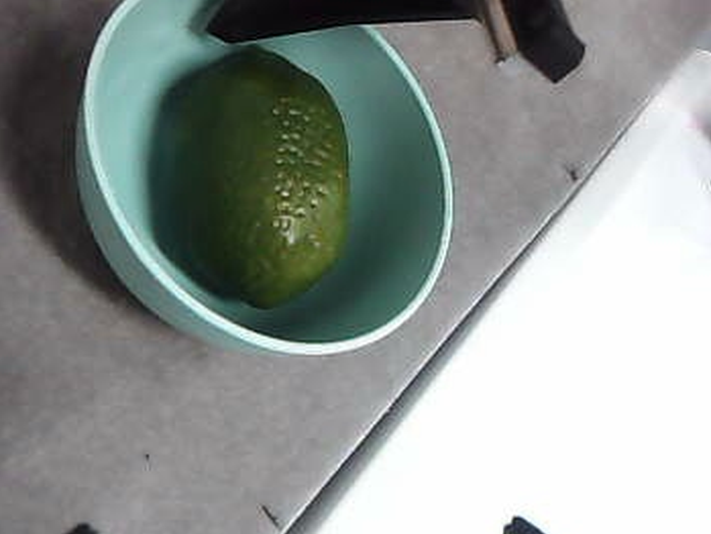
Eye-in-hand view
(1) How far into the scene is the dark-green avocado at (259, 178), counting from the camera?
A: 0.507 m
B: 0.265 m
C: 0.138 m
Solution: B
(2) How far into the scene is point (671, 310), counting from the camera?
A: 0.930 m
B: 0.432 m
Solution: B
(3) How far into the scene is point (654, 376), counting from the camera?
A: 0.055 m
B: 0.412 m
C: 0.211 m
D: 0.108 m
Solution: B
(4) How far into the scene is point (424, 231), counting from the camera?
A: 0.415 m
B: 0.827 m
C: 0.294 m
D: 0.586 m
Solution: C
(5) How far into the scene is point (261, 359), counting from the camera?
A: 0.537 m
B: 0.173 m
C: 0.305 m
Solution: C
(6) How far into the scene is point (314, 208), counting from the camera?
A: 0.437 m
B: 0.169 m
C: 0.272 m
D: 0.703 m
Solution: C
